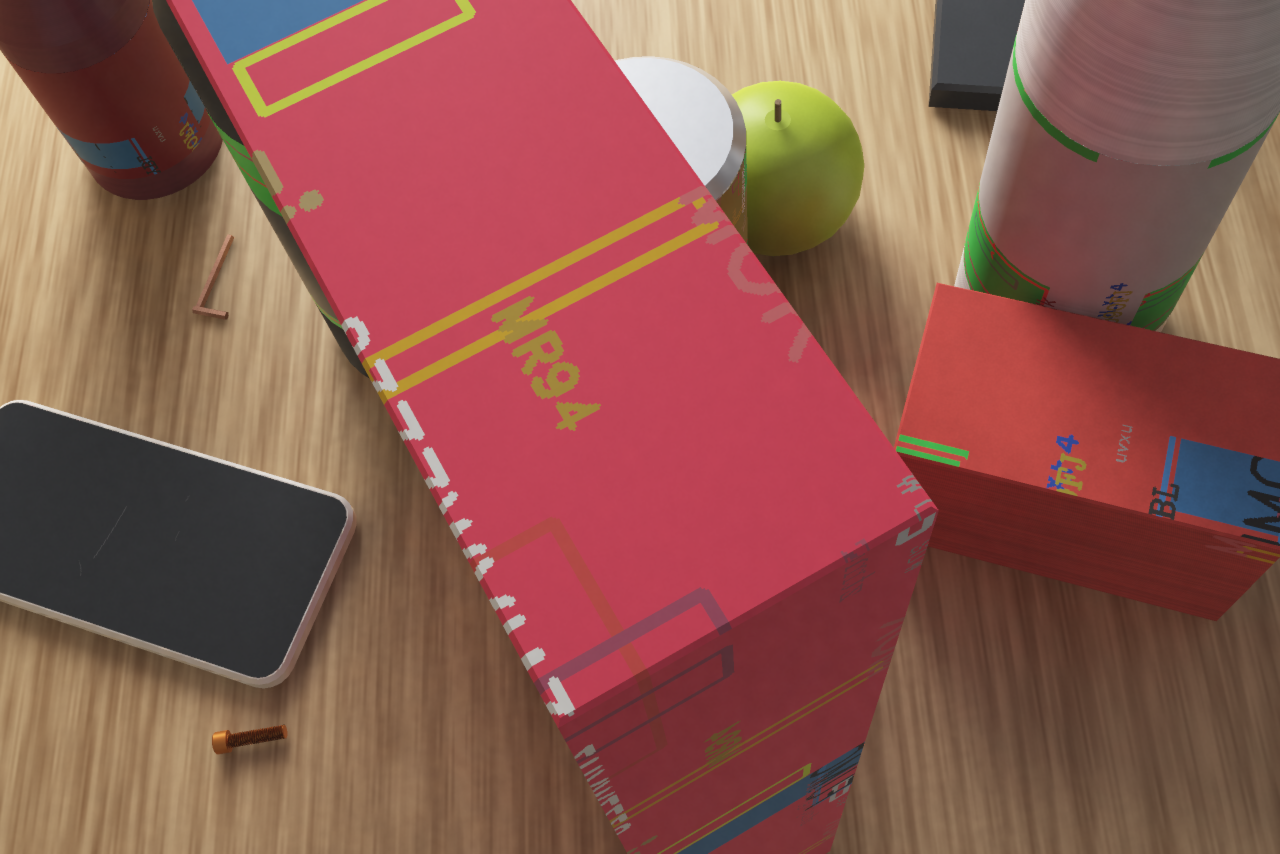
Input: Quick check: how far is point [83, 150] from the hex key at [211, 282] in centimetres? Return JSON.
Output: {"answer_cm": 7.3}
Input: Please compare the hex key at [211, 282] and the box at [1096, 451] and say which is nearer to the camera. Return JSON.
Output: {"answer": "box"}
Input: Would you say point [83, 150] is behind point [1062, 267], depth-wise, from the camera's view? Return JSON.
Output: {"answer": true}
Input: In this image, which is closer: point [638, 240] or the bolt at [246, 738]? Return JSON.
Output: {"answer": "point [638, 240]"}
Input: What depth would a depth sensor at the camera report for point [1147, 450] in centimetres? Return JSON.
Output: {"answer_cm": 43.0}
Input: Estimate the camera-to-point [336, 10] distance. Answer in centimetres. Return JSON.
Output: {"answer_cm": 22.9}
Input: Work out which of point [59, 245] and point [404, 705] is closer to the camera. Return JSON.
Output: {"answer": "point [404, 705]"}
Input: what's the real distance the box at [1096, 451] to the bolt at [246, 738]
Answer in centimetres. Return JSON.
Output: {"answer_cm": 29.8}
